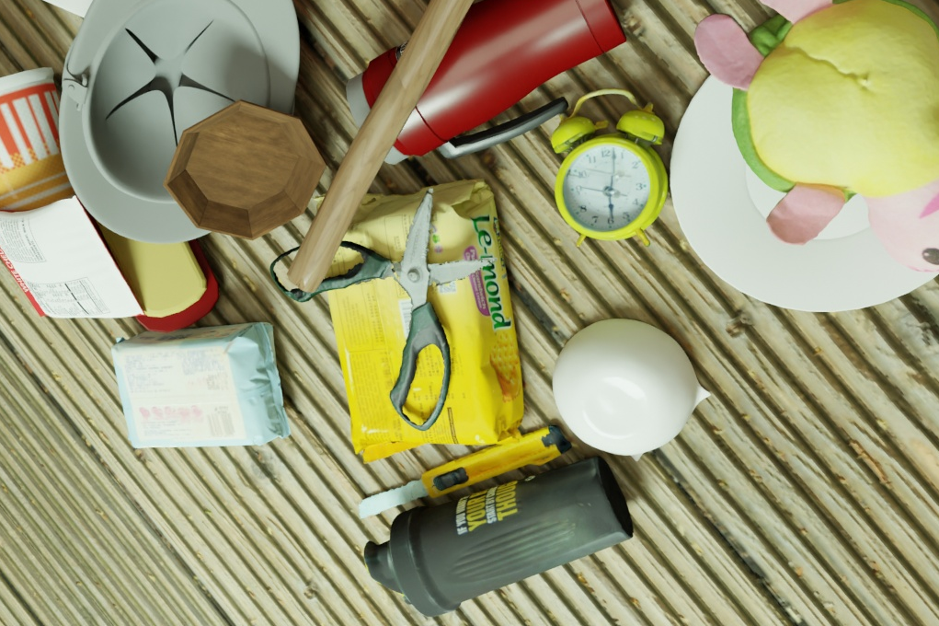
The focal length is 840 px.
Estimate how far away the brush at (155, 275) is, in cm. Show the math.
Edges: (91, 220), (212, 308)
True size across the line of sight: about 14.2 cm
Size in the image = sqrt((212 - 91)^2 + (308 - 220)^2) = 150 px
Distance from the camera = focal length * true size / size in the image = 840 * 14.2 / 150 = 79.5 cm
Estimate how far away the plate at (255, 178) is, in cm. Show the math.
Edges: (180, 206), (309, 134)
True size across the line of sight: about 12.5 cm
Size in the image = sqrt((309 - 180)^2 + (206 - 134)^2) = 148 px
Distance from the camera = focal length * true size / size in the image = 840 * 12.5 / 148 = 70.9 cm
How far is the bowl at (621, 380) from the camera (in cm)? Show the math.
Edges: (588, 325), (662, 446)
True size across the line of sight: about 11.4 cm
Size in the image = sqrt((662 - 588)^2 + (446 - 325)^2) = 142 px
Distance from the camera = focal length * true size / size in the image = 840 * 11.4 / 142 = 67.4 cm
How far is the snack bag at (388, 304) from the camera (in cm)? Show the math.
Edges: (402, 195), (443, 444)
True size across the line of sight: about 21.6 cm
Size in the image = sqrt((443 - 402)^2 + (444 - 195)^2) = 252 px
Distance from the camera = focal length * true size / size in the image = 840 * 21.6 / 252 = 72.0 cm
